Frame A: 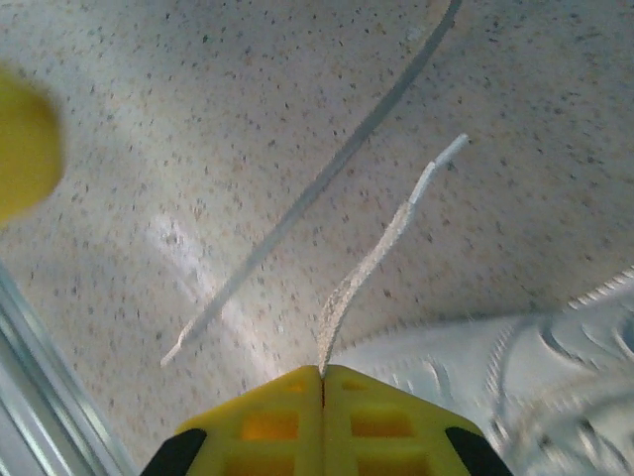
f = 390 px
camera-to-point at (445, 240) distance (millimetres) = 204
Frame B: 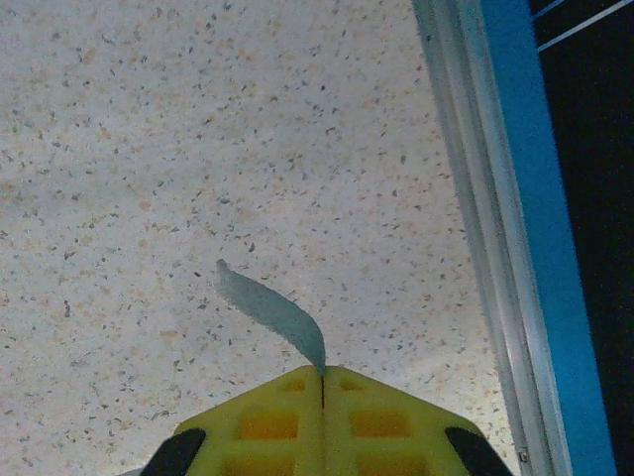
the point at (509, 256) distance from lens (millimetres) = 234
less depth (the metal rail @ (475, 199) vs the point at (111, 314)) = point at (111, 314)
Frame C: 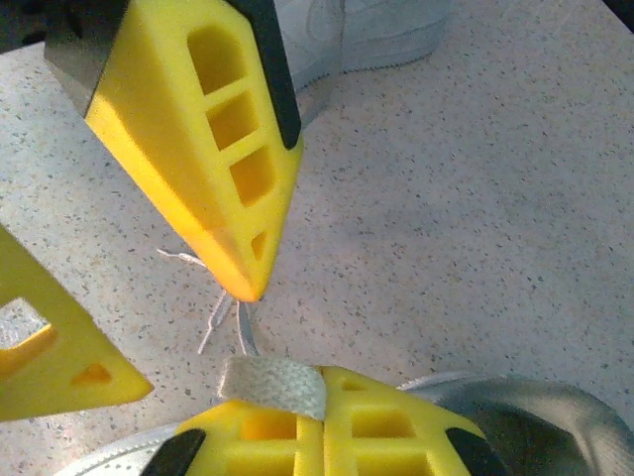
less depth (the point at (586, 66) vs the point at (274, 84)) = point at (274, 84)
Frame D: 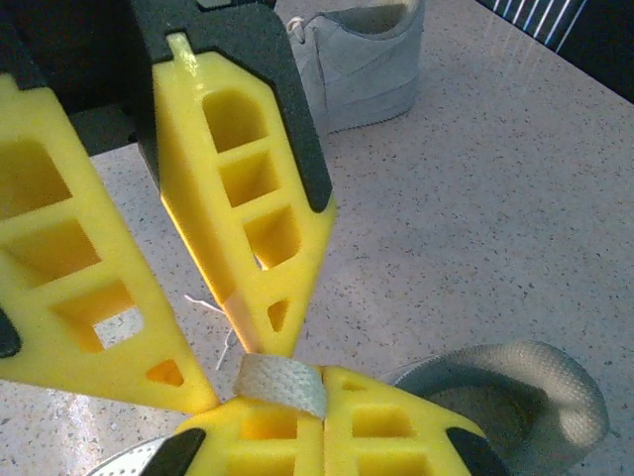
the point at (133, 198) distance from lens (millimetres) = 364
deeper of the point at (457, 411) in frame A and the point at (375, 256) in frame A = point at (375, 256) in frame A
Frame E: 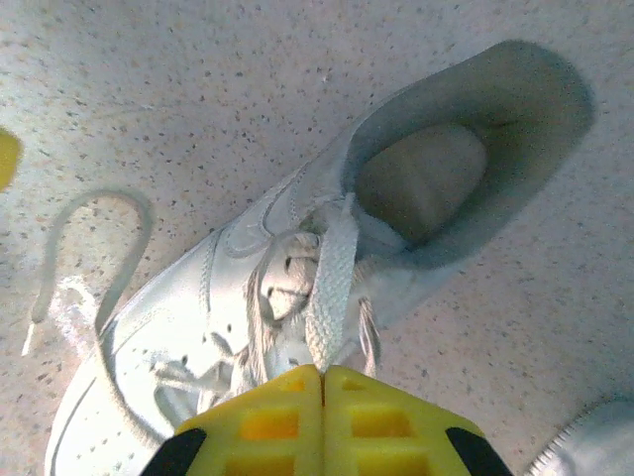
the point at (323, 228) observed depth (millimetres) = 133
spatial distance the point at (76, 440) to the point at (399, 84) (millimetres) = 257
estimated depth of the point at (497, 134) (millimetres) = 164
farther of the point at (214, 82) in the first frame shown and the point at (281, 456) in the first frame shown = point at (214, 82) in the first frame shown
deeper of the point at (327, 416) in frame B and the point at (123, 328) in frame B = point at (123, 328) in frame B
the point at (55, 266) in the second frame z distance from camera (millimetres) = 172
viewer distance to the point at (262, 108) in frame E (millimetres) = 237
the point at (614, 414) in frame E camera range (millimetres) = 238
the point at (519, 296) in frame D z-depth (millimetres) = 303
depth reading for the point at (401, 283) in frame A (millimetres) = 208
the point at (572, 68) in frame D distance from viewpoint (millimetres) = 449
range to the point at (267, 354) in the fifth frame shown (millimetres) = 140
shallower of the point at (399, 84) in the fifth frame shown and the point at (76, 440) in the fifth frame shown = point at (76, 440) in the fifth frame shown
